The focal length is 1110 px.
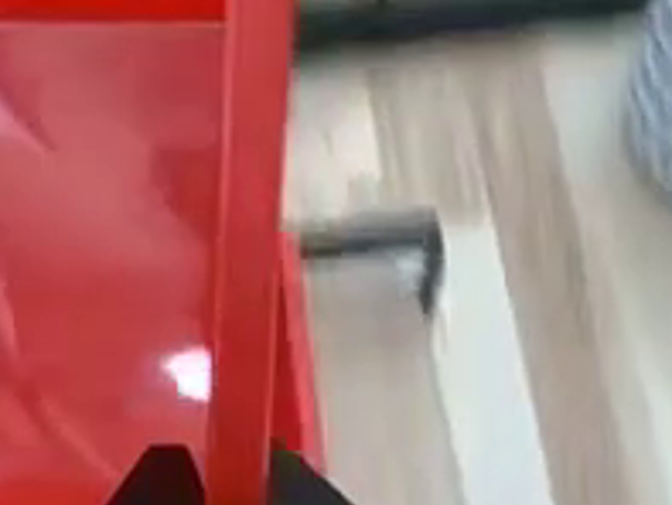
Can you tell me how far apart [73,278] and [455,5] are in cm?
44.0

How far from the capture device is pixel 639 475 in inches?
18.87

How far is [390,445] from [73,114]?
1.087 ft

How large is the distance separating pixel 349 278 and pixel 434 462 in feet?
0.318

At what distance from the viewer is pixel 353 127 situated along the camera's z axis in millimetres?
578

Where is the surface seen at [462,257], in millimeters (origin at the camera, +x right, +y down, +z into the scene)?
(54, 3, 537)

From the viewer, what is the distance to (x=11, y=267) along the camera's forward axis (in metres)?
0.177

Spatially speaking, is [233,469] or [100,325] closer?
[233,469]

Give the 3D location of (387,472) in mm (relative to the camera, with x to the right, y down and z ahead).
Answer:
(19, 92, 474)

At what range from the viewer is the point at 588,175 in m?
0.565

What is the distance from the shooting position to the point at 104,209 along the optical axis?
0.571 ft

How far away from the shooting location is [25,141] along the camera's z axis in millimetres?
174

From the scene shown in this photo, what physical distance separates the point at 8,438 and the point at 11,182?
0.142ft

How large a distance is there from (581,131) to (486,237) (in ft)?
0.259

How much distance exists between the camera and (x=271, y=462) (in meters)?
0.098

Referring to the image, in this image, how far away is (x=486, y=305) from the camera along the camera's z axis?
523mm

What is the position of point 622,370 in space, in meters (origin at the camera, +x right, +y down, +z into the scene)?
(0.117, 0.051, 0.506)

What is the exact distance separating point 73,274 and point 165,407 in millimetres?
26

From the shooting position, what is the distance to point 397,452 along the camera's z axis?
0.480 m
